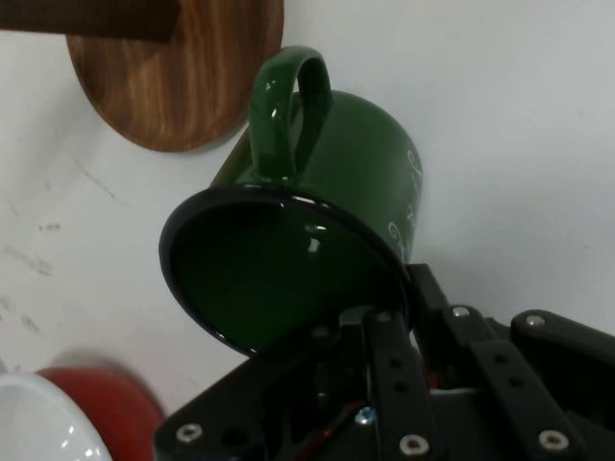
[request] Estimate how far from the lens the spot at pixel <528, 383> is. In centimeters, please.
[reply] Approximately 10.9 centimetres
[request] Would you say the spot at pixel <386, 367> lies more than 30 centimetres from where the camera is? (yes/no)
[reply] No
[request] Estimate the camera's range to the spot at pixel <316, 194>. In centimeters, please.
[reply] Approximately 16.1 centimetres
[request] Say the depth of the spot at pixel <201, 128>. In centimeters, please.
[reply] Approximately 31.5 centimetres
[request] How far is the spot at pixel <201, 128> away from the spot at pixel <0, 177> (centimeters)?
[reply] Approximately 20.9 centimetres
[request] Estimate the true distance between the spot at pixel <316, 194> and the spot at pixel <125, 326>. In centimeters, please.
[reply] Approximately 28.1 centimetres
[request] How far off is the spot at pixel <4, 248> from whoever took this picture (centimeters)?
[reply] Approximately 45.2 centimetres
